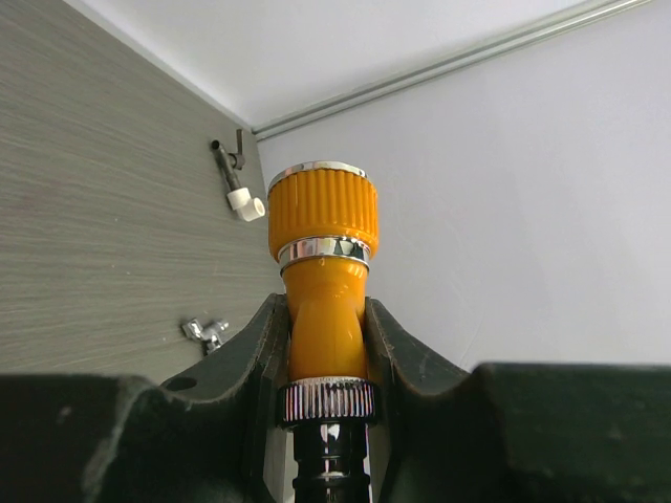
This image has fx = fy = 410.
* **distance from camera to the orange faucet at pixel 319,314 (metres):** 0.116
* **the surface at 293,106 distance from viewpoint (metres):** 0.897
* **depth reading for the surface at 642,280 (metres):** 0.705
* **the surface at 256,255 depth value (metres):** 0.781
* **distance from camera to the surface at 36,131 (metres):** 0.403
